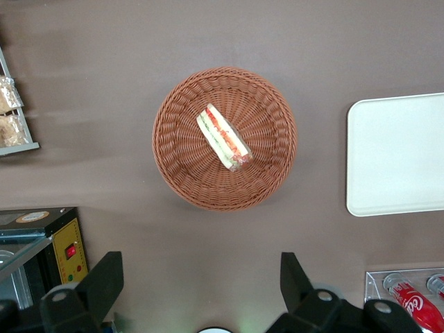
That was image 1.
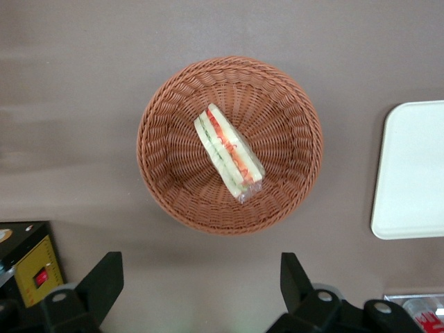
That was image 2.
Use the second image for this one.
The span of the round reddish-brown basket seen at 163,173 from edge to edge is 0.288 meters.
